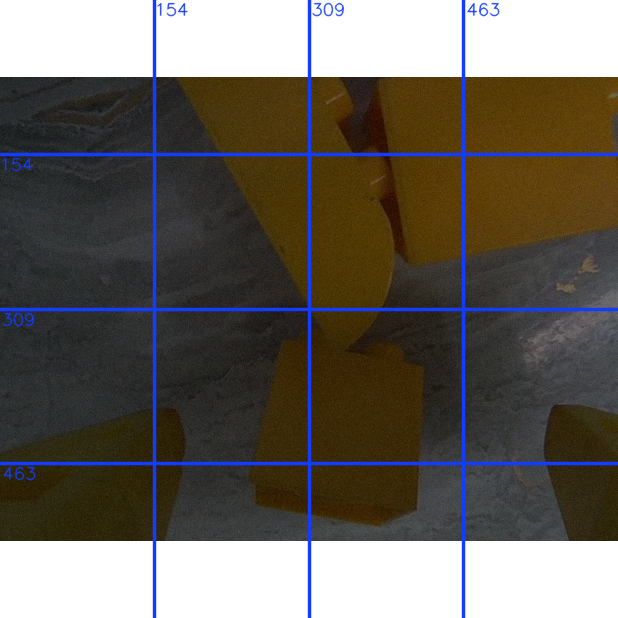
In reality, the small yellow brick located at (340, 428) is 32 mm wide.
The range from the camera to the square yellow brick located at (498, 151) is 78 mm.
